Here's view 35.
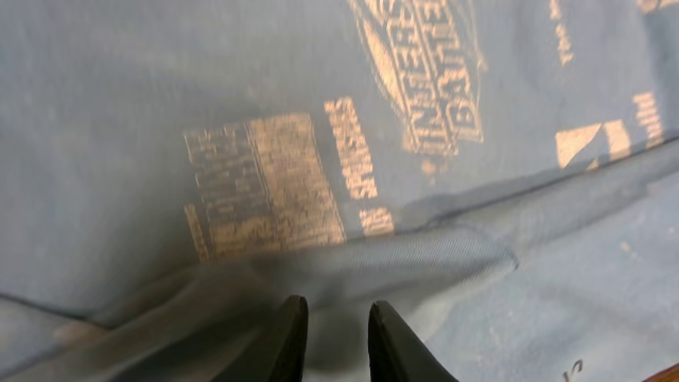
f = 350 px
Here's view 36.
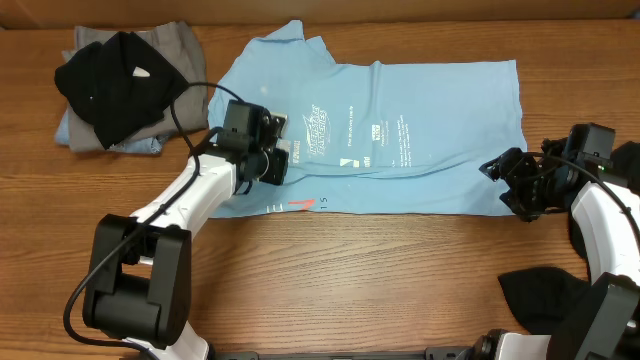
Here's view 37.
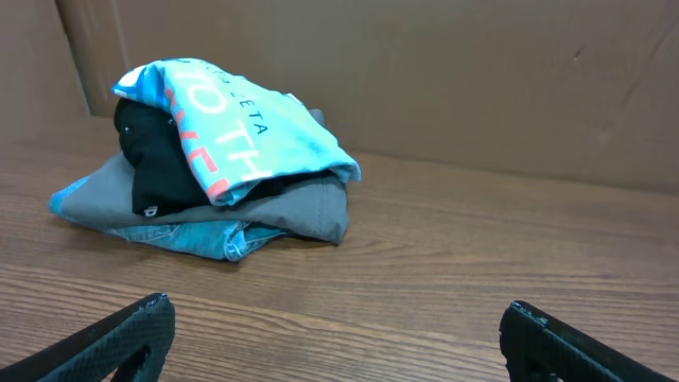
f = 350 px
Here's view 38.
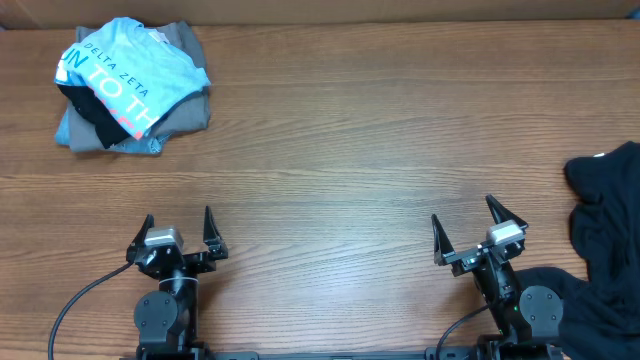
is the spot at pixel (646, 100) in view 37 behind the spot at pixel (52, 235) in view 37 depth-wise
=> yes
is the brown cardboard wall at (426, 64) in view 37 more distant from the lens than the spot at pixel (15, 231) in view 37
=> yes
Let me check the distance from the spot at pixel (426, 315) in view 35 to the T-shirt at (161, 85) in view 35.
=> Best guess: 5.6 inches.
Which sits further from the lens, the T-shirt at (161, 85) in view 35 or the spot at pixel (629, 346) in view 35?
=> Looks like the spot at pixel (629, 346) in view 35.
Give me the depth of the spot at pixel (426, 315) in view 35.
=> It's 5.7 inches away.
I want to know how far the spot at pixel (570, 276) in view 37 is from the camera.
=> Approximately 14.8 inches.
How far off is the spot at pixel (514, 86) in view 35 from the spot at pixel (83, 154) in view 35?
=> Around 7.2 inches, point to point.
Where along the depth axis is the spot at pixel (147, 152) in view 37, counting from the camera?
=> Depth: 12.5 inches.
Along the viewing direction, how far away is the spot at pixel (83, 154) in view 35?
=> I'd estimate 5.0 inches.
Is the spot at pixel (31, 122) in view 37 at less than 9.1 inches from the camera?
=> no
